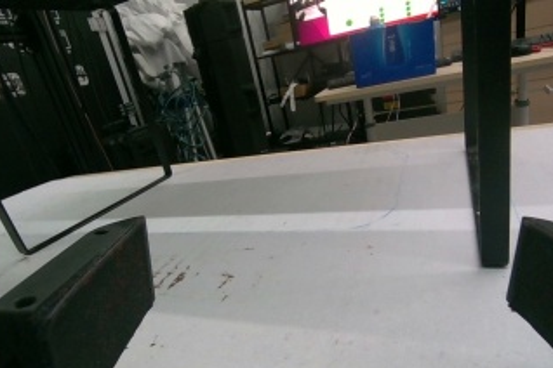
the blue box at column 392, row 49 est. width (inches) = 5.9
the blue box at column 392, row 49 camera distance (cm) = 114.1
